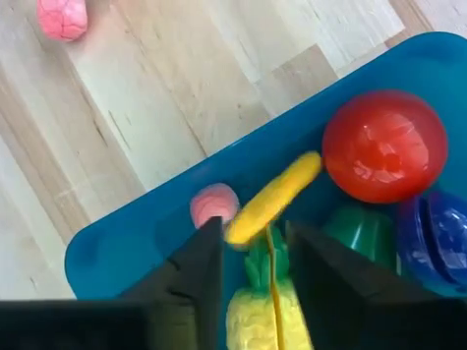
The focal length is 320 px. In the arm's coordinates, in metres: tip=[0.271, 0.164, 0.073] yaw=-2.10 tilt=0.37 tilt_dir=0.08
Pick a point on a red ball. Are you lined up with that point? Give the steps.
Red ball: at (385, 142)
Going straight down, the gripper lands at: (271, 213)
Gap right in the picture ≈ 0.048 m
Gap up in the picture ≈ 0.031 m
Picture right, in the arm's axes = (cos(yaw), sin(yaw)) = (cos(-2.10), sin(-2.10)) = (-0.505, -0.863)
Picture up, in the arm's axes = (-sin(yaw), cos(yaw)) = (0.863, -0.505)
Move = gap right × picture right + gap up × picture up = 0.048 × (-0.505, -0.863) + 0.031 × (0.863, -0.505) = (0.003, -0.057) m
Target = tip + move = (0.271, 0.164) + (0.003, -0.057) = (0.274, 0.107) m
Distance to move = √(0.003² + (-0.057)²) = 0.057 m
Lined up (within 0.02 m)? 0.057 ≥ 0.02, so no
